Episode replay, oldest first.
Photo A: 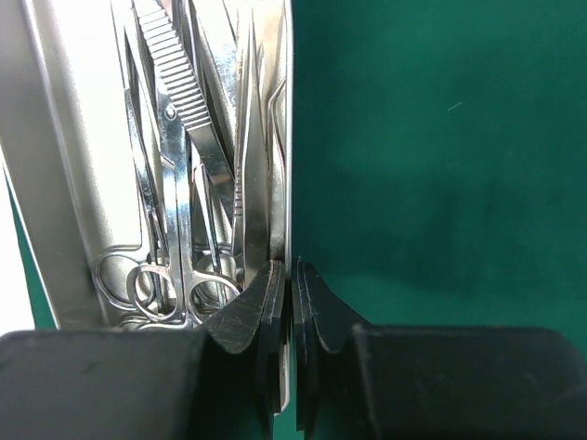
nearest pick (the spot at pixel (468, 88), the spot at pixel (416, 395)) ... the spot at pixel (416, 395)
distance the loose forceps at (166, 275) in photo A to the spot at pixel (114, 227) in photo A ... 0.03 m
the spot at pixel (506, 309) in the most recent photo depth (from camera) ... 0.15 m
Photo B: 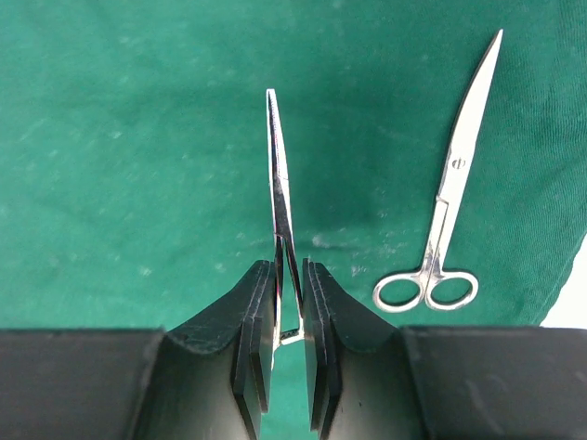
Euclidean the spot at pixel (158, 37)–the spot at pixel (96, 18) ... 0.02 m
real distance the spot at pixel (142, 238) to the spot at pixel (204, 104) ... 0.07 m
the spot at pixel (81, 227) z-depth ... 0.16 m
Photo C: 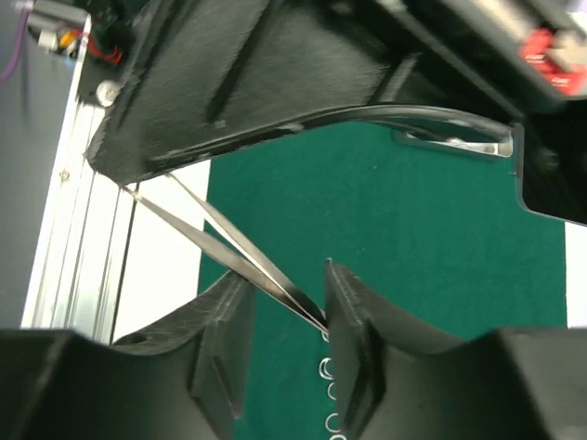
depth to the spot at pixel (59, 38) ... 0.41 m
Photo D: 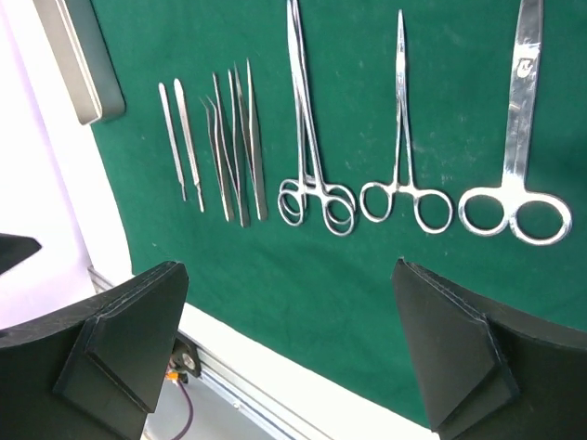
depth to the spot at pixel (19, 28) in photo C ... 0.40 m
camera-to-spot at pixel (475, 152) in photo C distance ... 0.58 m
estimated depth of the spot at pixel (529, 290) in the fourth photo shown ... 0.20 m
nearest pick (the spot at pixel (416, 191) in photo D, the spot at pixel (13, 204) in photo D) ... the spot at pixel (416, 191) in photo D
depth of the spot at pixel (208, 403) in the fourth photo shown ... 0.60 m
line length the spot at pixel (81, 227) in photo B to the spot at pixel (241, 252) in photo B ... 0.07 m
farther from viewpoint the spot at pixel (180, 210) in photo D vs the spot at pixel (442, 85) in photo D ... the spot at pixel (180, 210) in photo D
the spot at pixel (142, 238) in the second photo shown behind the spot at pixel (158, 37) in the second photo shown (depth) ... 0.05 m
